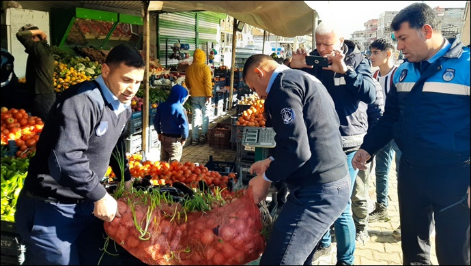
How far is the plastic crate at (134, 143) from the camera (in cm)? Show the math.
Opposite edges: (133, 135), (133, 153)
Real span ≈ 31.9 cm
Span in the image = 153 − 135 = 18 px
Focal length ≈ 370 px
Distance from the camera = focal length × real span / span in the image = 370 × 31.9 / 18 = 655.7 cm
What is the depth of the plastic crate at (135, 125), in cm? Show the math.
Opposite edges: (134, 118), (134, 134)
Real span ≈ 28.2 cm
Span in the image = 134 − 118 = 16 px
Distance from the camera = focal length × real span / span in the image = 370 × 28.2 / 16 = 652.1 cm
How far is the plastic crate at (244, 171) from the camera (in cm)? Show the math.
Opposite edges: (244, 161), (244, 185)
Real span ≈ 33.6 cm
Span in the image = 185 − 161 = 24 px
Distance from the camera = focal length × real span / span in the image = 370 × 33.6 / 24 = 518.0 cm
